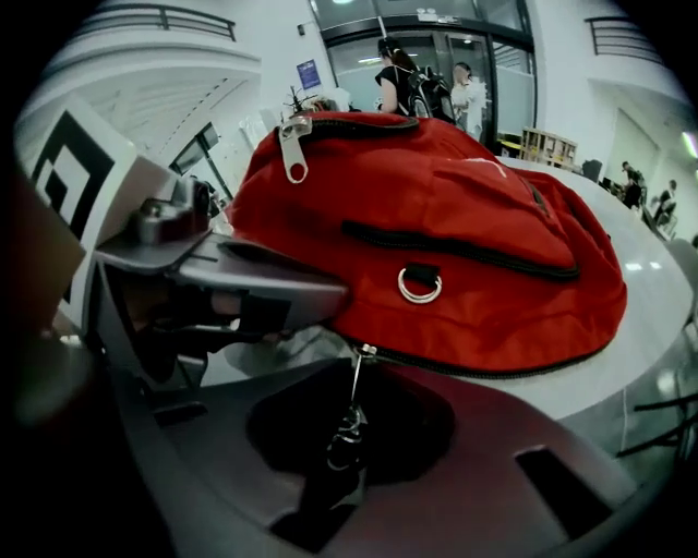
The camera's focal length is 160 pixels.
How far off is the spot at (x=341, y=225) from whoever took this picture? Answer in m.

0.108 metres

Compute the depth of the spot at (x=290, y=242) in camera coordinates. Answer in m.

0.133 metres

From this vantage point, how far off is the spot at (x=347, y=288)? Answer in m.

0.115 metres

